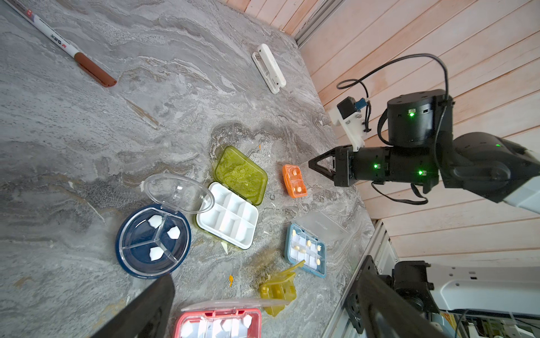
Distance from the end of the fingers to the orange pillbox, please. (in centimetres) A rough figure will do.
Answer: The orange pillbox lies roughly 32 cm from the fingertips.
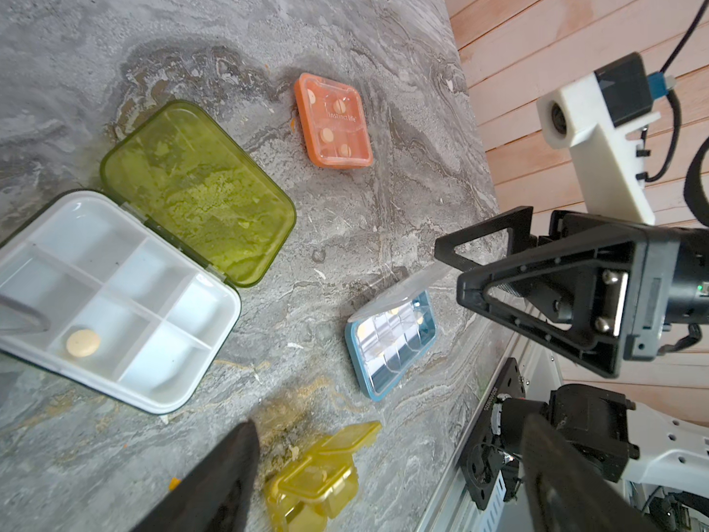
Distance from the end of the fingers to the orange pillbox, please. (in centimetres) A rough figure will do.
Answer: The orange pillbox lies roughly 24 cm from the fingertips.
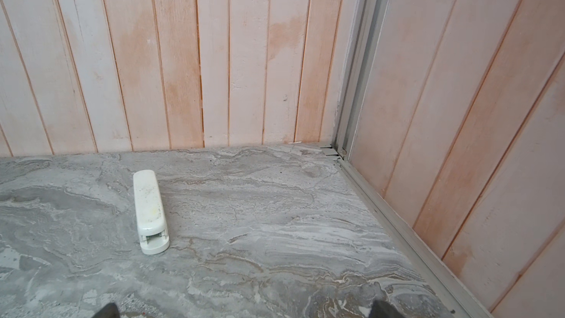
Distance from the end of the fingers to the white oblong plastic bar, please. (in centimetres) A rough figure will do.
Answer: The white oblong plastic bar lies roughly 22 cm from the fingertips.
